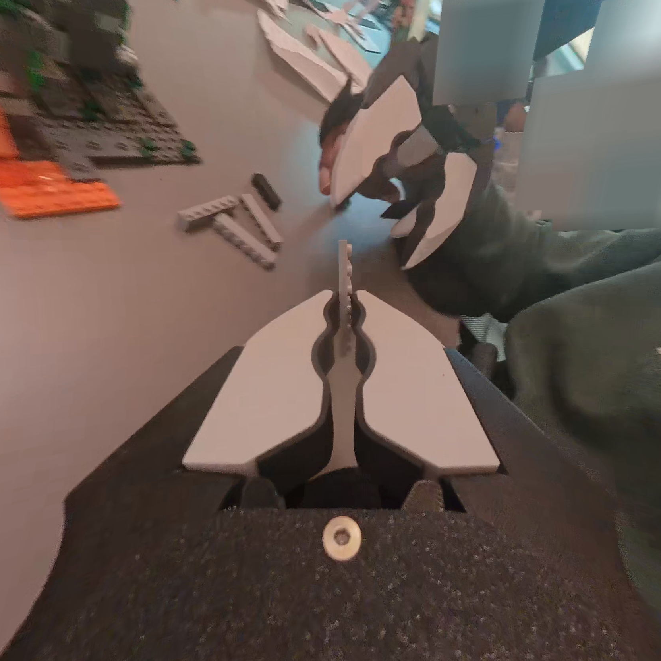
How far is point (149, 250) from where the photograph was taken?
7.67 inches

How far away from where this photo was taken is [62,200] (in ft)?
0.573

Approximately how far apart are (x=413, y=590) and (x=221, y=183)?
0.919 feet

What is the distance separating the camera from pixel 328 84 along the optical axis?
1.472 ft

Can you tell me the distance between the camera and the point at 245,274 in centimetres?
22.7

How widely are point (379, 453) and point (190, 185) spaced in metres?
0.242

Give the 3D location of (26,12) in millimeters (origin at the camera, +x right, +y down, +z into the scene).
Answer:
(-120, -127, 129)

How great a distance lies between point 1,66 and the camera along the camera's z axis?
0.149m

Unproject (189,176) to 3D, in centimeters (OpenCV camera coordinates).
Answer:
(-10.4, -11.6, 24.1)

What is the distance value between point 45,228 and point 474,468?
0.712 feet

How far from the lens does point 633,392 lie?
221 millimetres

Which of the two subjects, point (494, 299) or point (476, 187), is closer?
point (476, 187)

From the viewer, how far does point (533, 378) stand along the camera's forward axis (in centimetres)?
27.5

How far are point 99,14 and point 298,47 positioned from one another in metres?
0.409

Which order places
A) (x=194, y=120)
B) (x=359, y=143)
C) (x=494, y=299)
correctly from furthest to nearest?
(x=494, y=299) → (x=194, y=120) → (x=359, y=143)

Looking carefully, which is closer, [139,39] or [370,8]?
[139,39]

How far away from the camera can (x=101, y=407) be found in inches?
5.81
